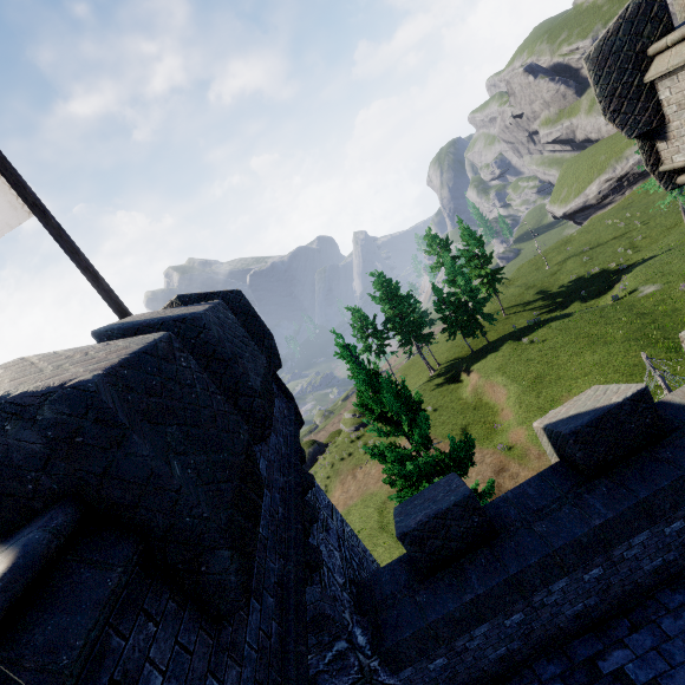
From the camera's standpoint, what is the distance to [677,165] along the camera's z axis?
24.9 ft

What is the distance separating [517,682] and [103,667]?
6.58 metres

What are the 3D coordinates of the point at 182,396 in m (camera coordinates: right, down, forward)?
(-1.21, 0.41, 2.78)

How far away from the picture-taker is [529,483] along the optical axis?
6519 millimetres

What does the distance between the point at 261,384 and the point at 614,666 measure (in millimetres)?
6270

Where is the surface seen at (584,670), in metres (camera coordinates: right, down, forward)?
(3.45, 4.71, 5.43)

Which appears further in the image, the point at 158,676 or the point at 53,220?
the point at 53,220

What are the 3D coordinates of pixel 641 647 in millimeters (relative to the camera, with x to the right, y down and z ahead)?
(4144, 4252, 5307)

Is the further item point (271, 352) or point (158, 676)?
point (271, 352)

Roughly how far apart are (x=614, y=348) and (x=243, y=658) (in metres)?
31.4

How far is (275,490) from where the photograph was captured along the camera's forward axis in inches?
184

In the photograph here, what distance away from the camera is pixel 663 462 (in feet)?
18.5

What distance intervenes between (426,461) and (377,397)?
8.23 ft

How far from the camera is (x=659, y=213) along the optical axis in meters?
47.6

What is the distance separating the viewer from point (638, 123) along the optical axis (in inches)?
298

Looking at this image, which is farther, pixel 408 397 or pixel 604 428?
pixel 408 397

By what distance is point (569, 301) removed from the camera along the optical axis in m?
42.3

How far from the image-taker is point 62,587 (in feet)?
5.77

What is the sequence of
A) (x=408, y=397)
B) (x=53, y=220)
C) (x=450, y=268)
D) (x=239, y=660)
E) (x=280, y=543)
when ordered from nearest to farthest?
(x=239, y=660) < (x=280, y=543) < (x=53, y=220) < (x=408, y=397) < (x=450, y=268)

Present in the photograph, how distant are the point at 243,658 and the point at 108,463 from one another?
1672 millimetres

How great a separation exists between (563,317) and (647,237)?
20.0 metres

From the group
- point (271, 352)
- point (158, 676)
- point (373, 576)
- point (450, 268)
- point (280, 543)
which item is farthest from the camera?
point (450, 268)

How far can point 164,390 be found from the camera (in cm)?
260
